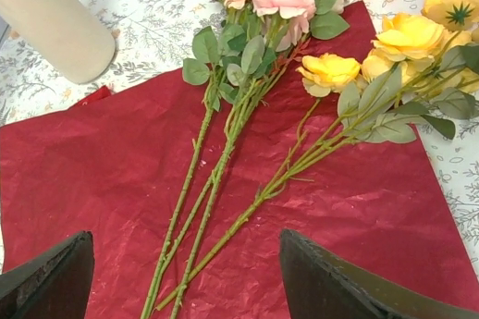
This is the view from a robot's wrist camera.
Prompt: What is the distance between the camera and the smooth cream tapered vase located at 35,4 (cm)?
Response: approx. 49.0 cm

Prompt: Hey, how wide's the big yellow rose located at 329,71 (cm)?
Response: approx. 5.4 cm

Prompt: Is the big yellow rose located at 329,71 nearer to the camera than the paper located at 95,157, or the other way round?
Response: the big yellow rose

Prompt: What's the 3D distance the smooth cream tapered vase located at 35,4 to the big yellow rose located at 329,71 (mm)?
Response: approx. 360 mm

